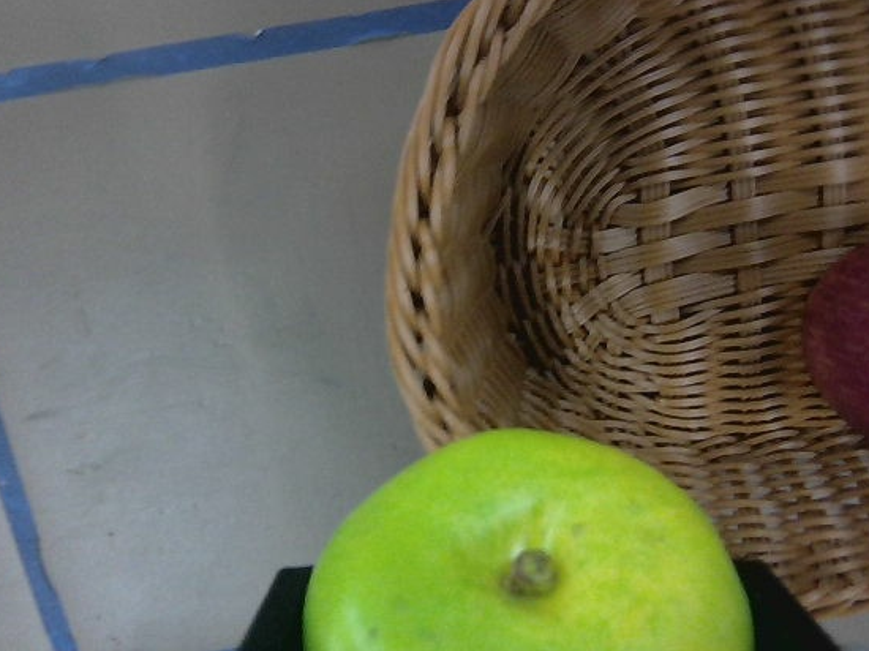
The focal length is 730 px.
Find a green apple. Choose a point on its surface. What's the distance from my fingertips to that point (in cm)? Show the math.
Where the fingertips would meet: at (517, 586), depth ≈ 16.0 cm
Green apple: at (528, 566), depth ≈ 12.6 cm
Forward = object depth − fingertip depth = 12.6 − 16.0 = -3.4 cm
Right of the fingertips ≈ -0.1 cm
Down from the fingertips ≈ -1.6 cm
Total distance = √(forward² + right² + down²) = √((-3.4)² + (-0.1)² + (-1.6)²) = 3.8 cm
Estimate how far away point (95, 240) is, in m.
0.266
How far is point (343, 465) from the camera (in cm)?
29.2
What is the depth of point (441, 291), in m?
0.215
